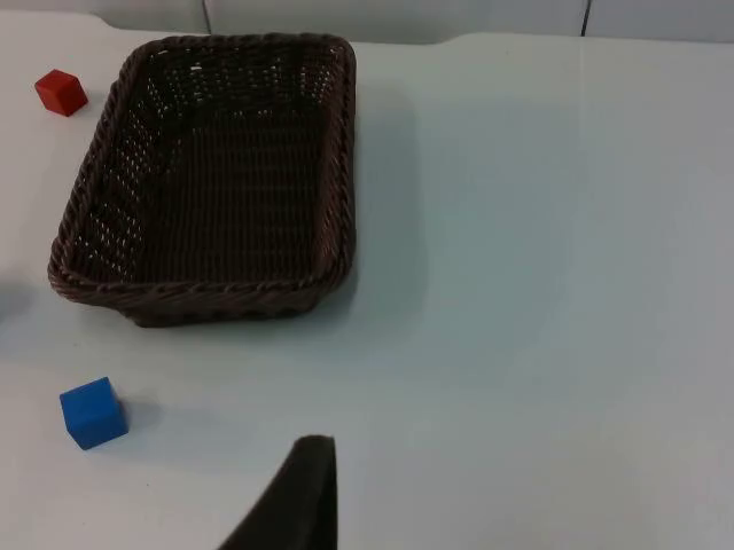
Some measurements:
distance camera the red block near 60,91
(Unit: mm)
roughly 637 millimeters
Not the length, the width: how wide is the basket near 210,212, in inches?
roughly 7.4 inches
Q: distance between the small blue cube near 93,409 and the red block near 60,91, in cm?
roughly 35.3 centimeters
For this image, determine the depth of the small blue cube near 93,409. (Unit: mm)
roughly 419 millimeters
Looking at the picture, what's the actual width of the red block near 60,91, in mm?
roughly 38 millimeters
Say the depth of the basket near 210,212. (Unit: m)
roughly 0.554 meters
